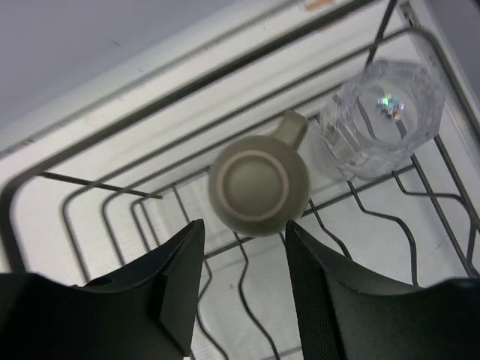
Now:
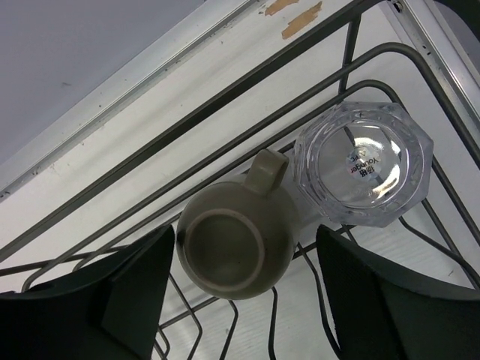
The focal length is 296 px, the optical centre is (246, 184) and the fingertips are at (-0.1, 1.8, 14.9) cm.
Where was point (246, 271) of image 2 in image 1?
[272, 203]
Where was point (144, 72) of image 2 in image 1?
[185, 48]
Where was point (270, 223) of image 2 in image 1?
[294, 168]
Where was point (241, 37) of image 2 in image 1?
[282, 26]
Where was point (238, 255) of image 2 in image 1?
[265, 190]
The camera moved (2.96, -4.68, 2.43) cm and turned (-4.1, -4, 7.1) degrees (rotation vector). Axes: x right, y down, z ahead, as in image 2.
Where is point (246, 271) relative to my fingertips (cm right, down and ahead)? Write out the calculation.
Match in image 1: (272, 203)
Lens distortion: small
Without the rotation = (272, 203) rotated by (4.1, 4, -7.1) degrees = (294, 177)
Shift in y = 177 - 271 = -94 px
Pixels from centre = 177 - 184 = -7 px
Depth = (focal length × move down - pixels from centre × move ahead) / shift = (296 × (-4.68) - (-7) × 2.43) / (-94) = (-1385.28 - (-17.01)) / (-94) = -1368.27 / (-94) = 14.6 cm
Right of the camera = (x - centre x) × depth / focal length = (246 - 246) × 14.6 / 296 = 0.0 cm
Down from the camera = (y - centre y) × depth / focal length = (271 - 184) × 14.6 / 296 = 4.3 cm
From the fingertips = (right, down, depth) - fingertips = (0.0, 4.3, 14.6) - (-0.1, 1.8, 14.9) = (0.1, 2.5, -0.3) cm
Between the fingers? maybe
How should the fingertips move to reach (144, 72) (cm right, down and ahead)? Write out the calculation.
Match in image 1: (185, 48)
Lens distortion: small
Without the rotation = (185, 48) rotated by (4.1, 4, -7.1) degrees = (187, 31)
Shift in x = 187 - 144 = 43 px
Pixels from centre = 187 - 246 = -59 px
Depth = (focal length × move right - pixels from centre × move ahead) / shift = (296 × 2.96 - (-59) × 2.43) / 43 = (876.16 - (-143.37)) / 43 = 1019.53 / 43 = 23.7 cm
Right of the camera = (x - centre x) × depth / focal length = (144 - 246) × 23.7 / 296 = -8.2 cm
Down from the camera = (y - centre y) × depth / focal length = (72 - 184) × 23.7 / 296 = -9.0 cm
From the fingertips = (right, down, depth) - fingertips = (-8.2, -9.0, 23.7) - (-0.1, 1.8, 14.9) = (-8.1, -10.8, 8.8) cm
Between the fingers? no
